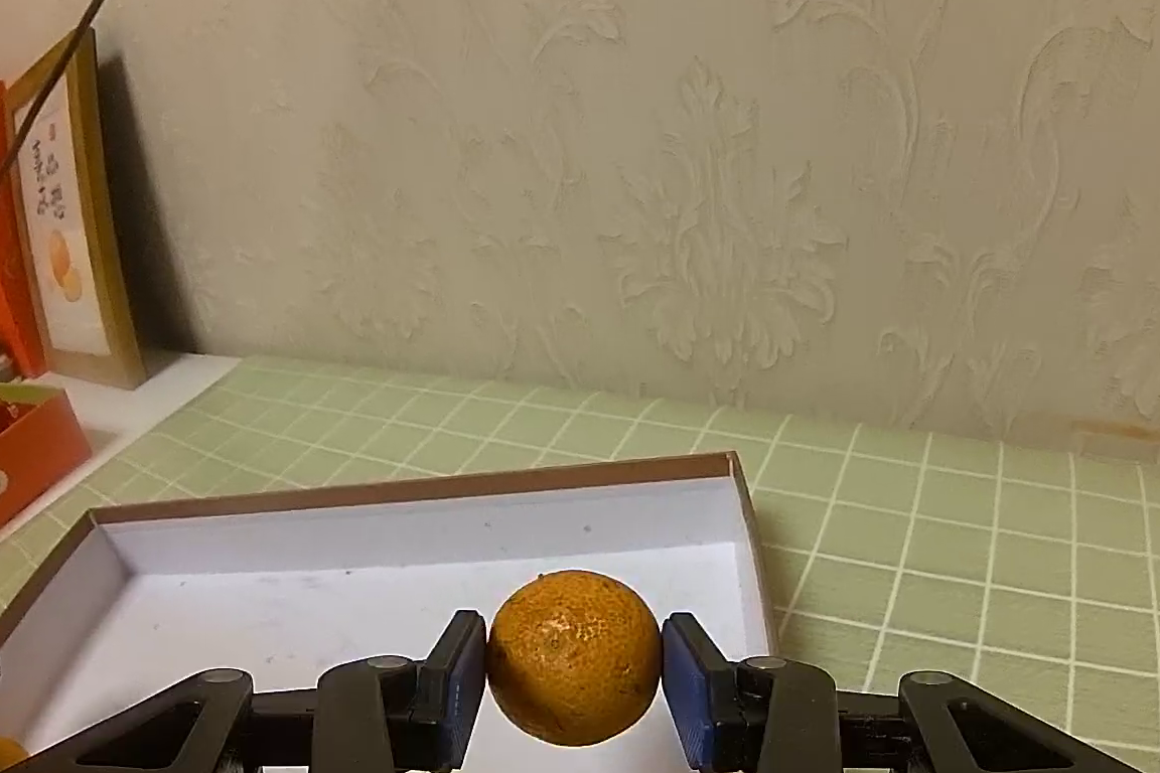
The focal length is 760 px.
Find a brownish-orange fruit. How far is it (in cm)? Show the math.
Position in the image: (573, 645)
Edges: (573, 570), (573, 745)
Size in the image = 745 - 570 = 175 px
True size ≈ 3.2 cm
Distance = focal length × true size / size in the image = 760 × 3.2 / 175 = 13.9 cm
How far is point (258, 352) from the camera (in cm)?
63.6
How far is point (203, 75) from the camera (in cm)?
49.8
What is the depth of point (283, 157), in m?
0.502
